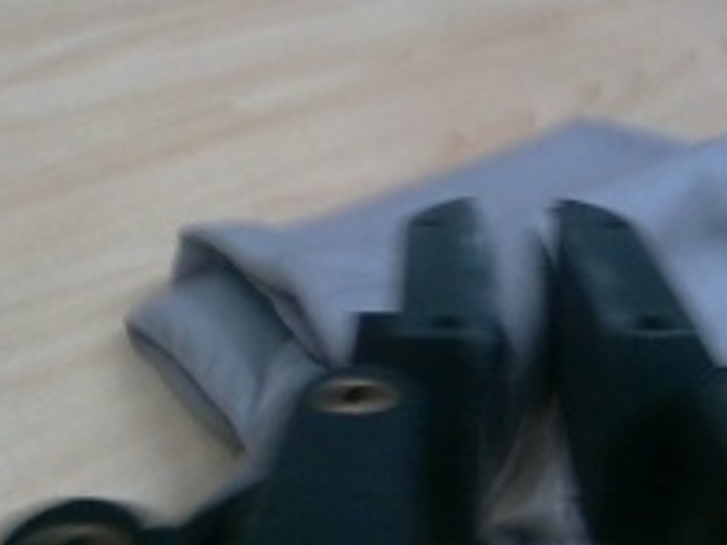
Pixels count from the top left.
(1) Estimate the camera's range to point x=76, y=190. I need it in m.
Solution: 0.284
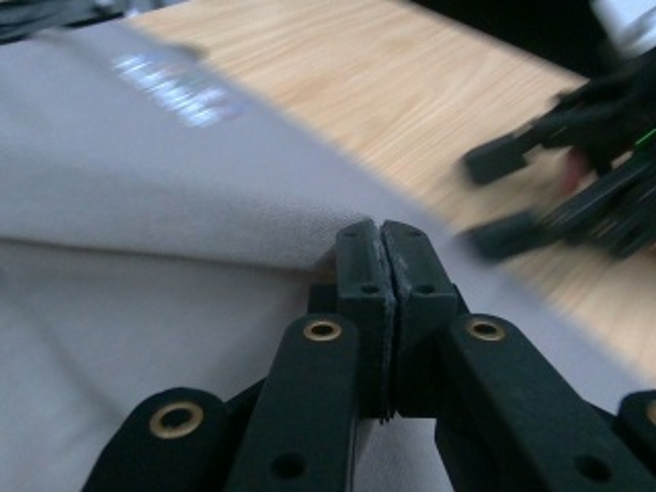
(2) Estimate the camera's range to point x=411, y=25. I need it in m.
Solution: 0.439
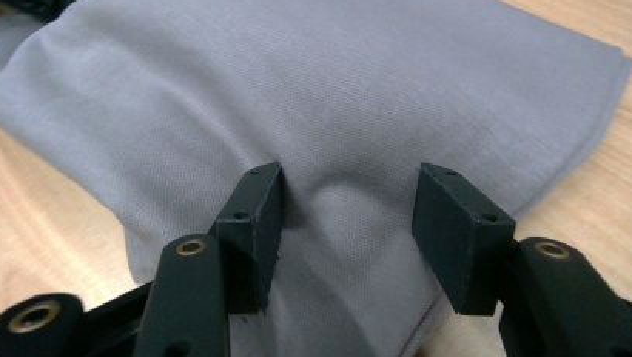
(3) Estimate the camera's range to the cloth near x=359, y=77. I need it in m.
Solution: 0.103
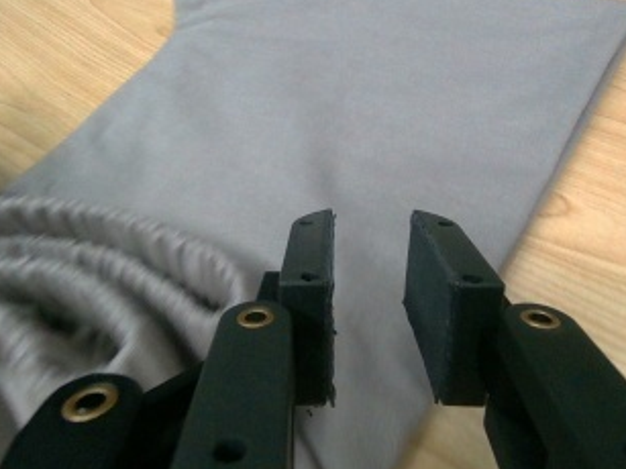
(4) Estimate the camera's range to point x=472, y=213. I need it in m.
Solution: 0.165
